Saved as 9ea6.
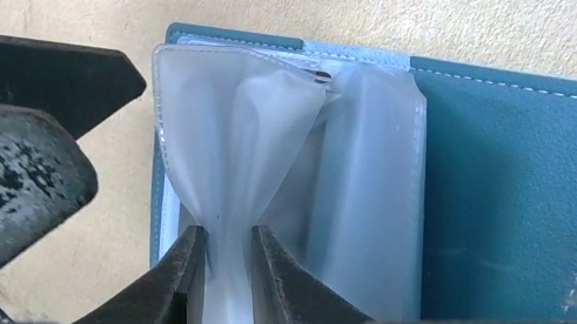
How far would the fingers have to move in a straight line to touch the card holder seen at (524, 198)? 7.9 cm
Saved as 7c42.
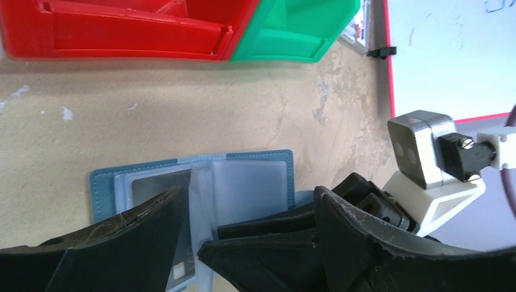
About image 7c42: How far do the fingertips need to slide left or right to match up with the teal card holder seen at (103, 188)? Left by 9.1 cm
